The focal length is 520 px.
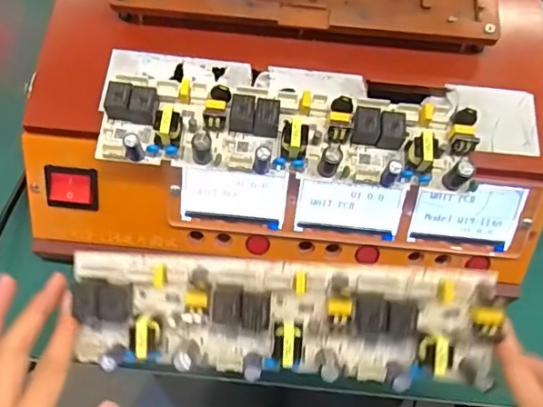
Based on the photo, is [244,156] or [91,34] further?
[91,34]

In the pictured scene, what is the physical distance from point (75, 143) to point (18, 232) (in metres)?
0.114

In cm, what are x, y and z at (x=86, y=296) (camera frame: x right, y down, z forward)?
(-10.3, 5.2, 28.6)

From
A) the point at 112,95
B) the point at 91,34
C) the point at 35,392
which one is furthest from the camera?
the point at 91,34

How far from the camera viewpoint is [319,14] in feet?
1.194

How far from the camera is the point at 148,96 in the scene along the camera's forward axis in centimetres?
33.0

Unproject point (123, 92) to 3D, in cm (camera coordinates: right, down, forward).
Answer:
(-9.4, -7.1, 32.9)

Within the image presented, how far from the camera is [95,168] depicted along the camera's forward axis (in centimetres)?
35.3

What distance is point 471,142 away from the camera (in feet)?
1.104

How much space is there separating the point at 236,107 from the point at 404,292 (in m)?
0.151

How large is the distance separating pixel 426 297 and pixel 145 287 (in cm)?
16.1

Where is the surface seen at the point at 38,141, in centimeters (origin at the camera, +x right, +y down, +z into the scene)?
(-15.7, -4.2, 34.5)

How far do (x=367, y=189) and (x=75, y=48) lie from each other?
0.226 metres

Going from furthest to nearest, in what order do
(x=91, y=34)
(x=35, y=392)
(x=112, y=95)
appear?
1. (x=91, y=34)
2. (x=112, y=95)
3. (x=35, y=392)

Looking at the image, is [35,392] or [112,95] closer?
[35,392]

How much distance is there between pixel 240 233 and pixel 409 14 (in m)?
0.195

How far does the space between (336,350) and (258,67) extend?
0.196m

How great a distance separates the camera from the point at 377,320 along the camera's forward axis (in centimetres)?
28.6

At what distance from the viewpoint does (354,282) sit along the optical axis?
0.982 ft

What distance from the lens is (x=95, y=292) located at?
0.940 ft

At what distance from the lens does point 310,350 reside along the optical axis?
0.302 meters

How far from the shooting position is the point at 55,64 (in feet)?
1.164

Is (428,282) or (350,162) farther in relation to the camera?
(350,162)
